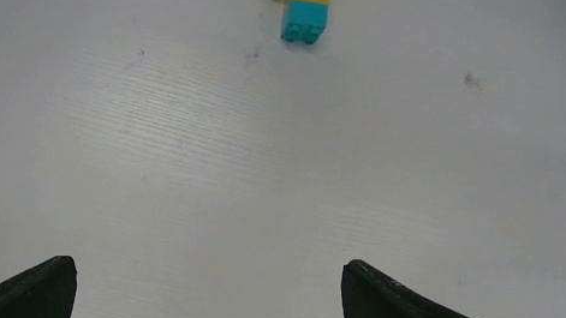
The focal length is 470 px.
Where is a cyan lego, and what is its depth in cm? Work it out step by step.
Pixel: (305, 18)
Opposite edges: (284, 19), (326, 25)
Size in pixels = sqrt((326 - 284)**2 + (25 - 19)**2) = 42 px
True size ~ 3.3 cm
Depth = focal length * true size / size in pixels = 470 * 3.3 / 42 = 36.9 cm
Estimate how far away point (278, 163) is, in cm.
39.5
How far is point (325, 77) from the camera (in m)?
0.40
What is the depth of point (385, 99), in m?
0.40
